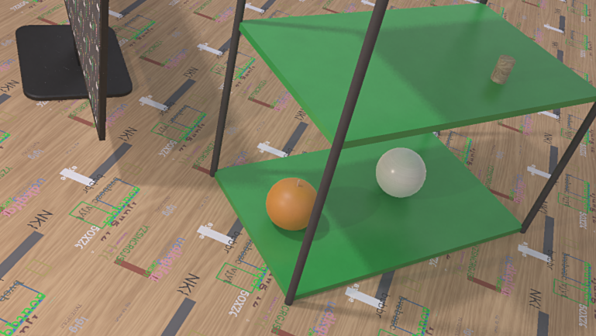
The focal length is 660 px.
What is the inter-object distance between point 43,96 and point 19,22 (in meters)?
0.24

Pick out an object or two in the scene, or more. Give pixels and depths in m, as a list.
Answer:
- monitor (57, 50): 1.116 m
- cylinder (503, 69): 0.812 m
- ball (401, 172): 0.957 m

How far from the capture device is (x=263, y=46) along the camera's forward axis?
2.545 feet

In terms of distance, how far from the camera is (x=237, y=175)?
969 mm

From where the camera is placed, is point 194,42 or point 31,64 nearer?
point 31,64

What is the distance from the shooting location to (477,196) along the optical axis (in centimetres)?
104.9

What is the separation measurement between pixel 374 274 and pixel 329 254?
66 millimetres

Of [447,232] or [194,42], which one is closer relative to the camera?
[447,232]

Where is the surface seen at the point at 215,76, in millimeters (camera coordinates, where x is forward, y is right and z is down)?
(1173, -148, -163)

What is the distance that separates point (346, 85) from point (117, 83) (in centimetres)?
48.7

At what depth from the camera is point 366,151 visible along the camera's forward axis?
107.9 centimetres

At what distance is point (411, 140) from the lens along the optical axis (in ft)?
3.71

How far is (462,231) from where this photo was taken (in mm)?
978

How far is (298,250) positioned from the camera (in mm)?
881

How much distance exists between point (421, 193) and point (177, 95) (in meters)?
0.43

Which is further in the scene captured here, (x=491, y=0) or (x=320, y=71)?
(x=491, y=0)

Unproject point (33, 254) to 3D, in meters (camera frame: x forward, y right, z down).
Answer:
(0.798, -0.322, 0.106)

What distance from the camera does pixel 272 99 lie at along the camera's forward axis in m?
1.15
